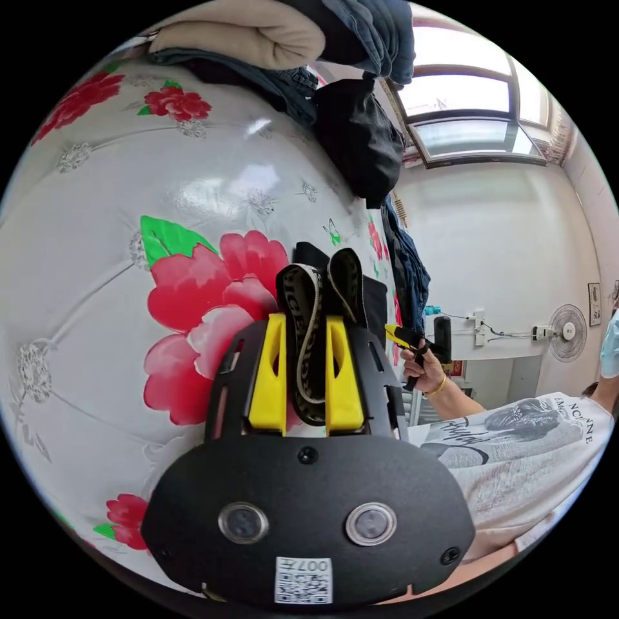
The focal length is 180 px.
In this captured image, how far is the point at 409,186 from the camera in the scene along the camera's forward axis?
1.415m

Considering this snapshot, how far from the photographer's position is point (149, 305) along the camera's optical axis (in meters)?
0.082

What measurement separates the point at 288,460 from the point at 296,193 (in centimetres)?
26.5

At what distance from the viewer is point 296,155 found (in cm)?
21.9

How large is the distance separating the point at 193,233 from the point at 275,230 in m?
0.087

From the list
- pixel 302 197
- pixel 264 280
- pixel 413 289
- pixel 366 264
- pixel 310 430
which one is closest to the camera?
pixel 264 280

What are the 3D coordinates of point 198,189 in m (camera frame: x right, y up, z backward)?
(-0.088, 0.097, -0.107)

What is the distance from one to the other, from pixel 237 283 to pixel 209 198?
2.95 inches

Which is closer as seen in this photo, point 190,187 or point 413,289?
point 190,187

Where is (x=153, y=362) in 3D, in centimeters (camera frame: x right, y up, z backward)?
(-9.2, -2.9, -8.0)

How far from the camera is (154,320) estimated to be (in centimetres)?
8.3

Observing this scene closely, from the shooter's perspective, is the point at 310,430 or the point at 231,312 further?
the point at 310,430

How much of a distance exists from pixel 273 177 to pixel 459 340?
182.0 cm

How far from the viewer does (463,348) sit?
1269 millimetres

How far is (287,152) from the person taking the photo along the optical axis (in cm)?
20.0

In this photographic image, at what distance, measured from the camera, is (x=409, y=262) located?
778mm

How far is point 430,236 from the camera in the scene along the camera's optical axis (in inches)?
54.85

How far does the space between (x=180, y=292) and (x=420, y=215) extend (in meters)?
1.978

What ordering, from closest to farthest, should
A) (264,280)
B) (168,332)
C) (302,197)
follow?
(168,332) → (264,280) → (302,197)

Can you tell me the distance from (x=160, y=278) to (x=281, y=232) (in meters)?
0.130

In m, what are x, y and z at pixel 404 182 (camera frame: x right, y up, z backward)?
(0.968, 1.346, -1.434)

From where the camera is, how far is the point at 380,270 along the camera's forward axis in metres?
0.523

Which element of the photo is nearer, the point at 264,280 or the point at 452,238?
the point at 264,280
